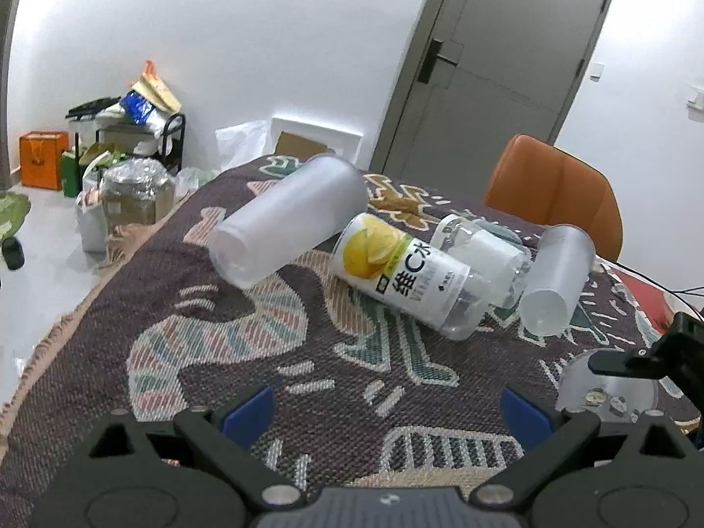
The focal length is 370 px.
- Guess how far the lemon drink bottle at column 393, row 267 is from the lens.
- Roughly 27.5 cm
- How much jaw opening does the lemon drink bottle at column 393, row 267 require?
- Roughly 5.7 cm
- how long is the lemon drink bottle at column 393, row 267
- Roughly 13.0 cm
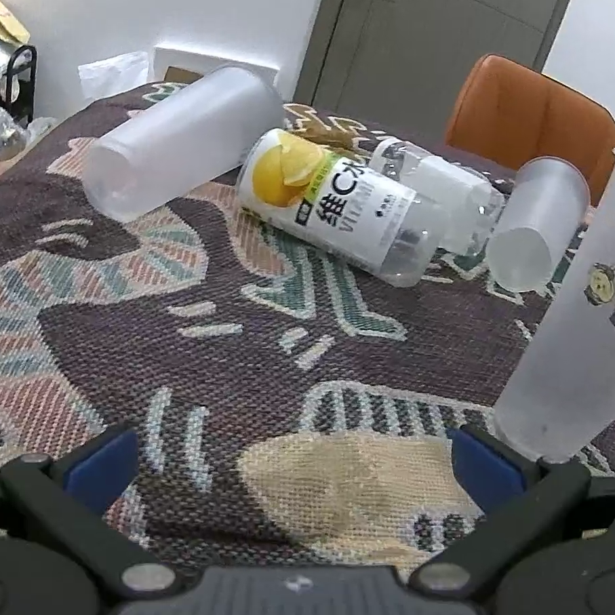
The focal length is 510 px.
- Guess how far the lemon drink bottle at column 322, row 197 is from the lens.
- Roughly 29.3 cm
